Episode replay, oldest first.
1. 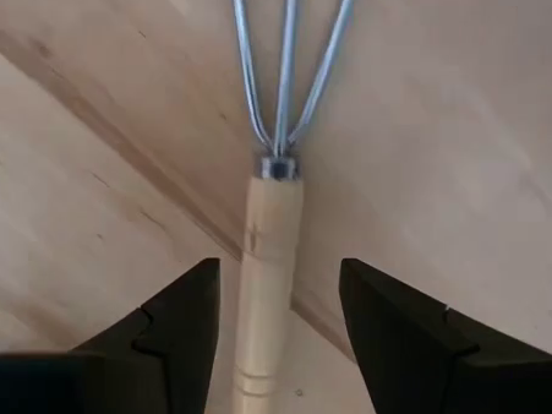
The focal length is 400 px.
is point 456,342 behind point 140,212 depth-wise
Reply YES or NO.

NO

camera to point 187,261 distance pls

5.4 inches

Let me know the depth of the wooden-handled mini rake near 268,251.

4.9 inches

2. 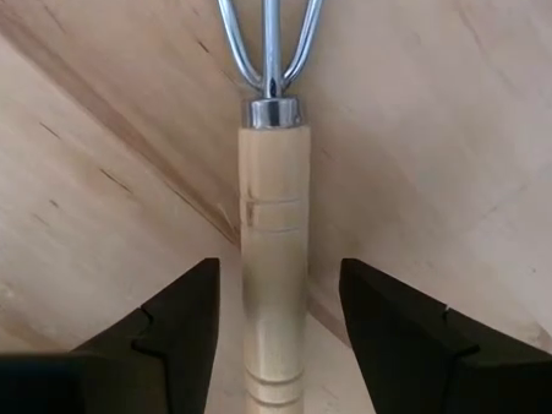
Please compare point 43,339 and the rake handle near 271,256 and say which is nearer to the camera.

the rake handle near 271,256

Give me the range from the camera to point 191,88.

3.9 inches

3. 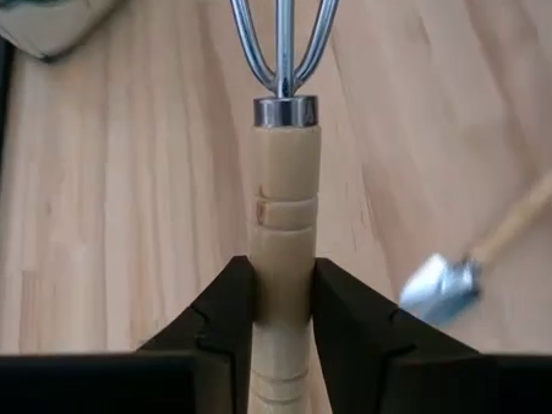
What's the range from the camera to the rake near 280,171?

3.7 inches

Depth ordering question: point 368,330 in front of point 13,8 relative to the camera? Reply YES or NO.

YES

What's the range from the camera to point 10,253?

15.4 inches

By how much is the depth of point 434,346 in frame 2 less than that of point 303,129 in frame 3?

1.2 inches

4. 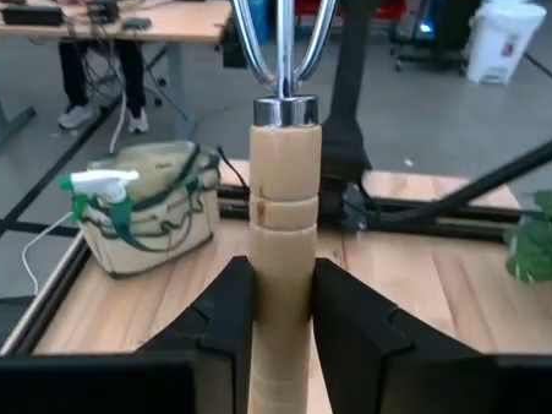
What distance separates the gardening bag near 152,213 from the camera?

19.6 inches

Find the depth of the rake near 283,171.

3.6 inches

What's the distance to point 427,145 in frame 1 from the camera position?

5.1 inches

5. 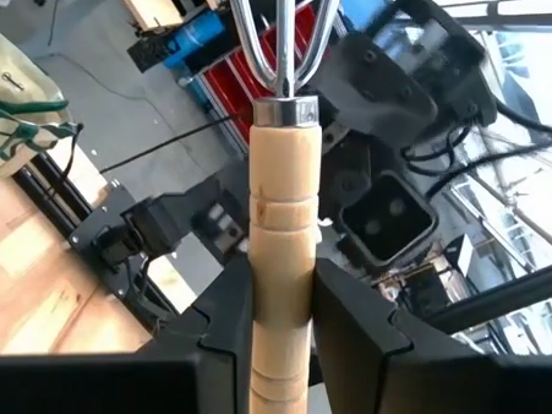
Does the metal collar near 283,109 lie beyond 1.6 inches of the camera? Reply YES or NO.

YES

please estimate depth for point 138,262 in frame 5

25.8 inches

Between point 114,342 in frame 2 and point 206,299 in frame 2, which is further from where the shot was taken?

point 206,299 in frame 2

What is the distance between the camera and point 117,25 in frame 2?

3.7 inches

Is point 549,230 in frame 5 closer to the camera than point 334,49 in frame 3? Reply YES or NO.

NO

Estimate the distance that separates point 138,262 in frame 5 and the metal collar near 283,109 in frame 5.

24.5 inches

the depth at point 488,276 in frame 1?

5.6 inches

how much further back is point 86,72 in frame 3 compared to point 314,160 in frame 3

14.2 inches

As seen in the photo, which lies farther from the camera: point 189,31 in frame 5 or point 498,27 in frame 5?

point 189,31 in frame 5

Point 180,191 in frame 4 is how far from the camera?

20.8 inches

